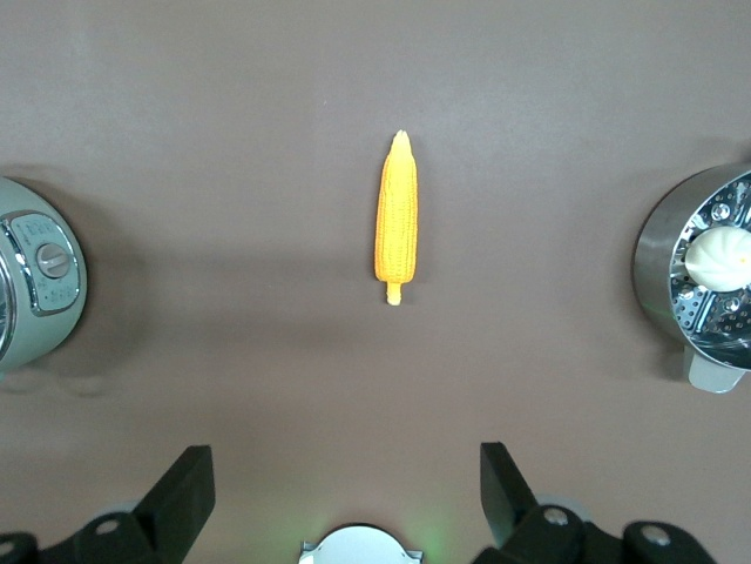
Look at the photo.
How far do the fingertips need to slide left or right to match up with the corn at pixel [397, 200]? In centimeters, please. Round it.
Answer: 4 to the right
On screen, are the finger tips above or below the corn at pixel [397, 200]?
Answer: below
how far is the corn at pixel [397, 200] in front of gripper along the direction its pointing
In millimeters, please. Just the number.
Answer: 381
